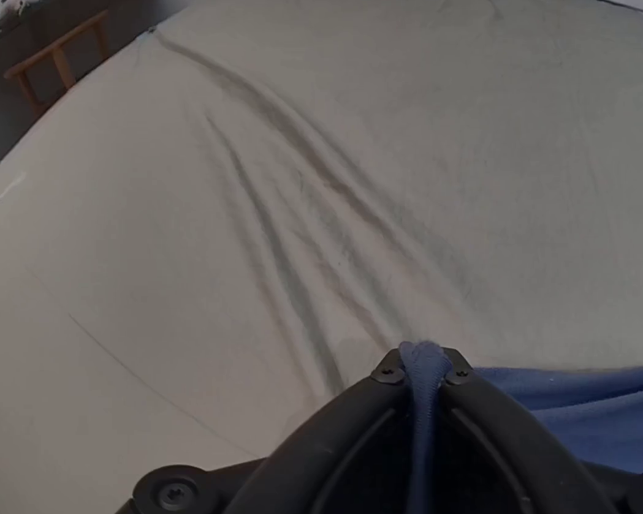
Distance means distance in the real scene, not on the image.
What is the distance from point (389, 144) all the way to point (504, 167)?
11.1cm

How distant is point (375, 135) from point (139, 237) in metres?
0.247

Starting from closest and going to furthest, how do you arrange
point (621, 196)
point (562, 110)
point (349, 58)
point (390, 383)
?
point (390, 383)
point (621, 196)
point (562, 110)
point (349, 58)

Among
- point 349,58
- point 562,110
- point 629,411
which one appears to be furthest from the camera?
point 349,58

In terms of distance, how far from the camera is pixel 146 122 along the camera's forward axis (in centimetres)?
43.3

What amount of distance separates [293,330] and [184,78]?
47.9 centimetres

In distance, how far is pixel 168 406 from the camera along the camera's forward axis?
212mm

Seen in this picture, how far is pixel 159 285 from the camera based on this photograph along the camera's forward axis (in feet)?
0.881

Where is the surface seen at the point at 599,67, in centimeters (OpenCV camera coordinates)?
(41.7, -29.1, 35.9)

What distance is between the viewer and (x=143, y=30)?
122.9cm

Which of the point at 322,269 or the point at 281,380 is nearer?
the point at 281,380

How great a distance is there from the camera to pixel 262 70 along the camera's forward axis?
18.24 inches

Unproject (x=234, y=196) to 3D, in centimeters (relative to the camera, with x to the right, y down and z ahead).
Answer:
(-7.9, -5.1, 30.8)

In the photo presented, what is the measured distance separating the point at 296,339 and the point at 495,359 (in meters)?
0.122

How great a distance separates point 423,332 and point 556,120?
285 mm

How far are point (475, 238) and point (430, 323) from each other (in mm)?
76

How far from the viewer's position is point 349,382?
7.80 inches

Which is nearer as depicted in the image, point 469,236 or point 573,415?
point 573,415

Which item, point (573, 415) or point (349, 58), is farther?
point (349, 58)

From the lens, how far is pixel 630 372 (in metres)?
0.147

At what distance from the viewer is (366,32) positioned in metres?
0.506

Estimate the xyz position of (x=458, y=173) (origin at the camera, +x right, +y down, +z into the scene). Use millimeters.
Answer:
(116, -71, 275)

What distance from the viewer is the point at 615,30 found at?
44.9 centimetres
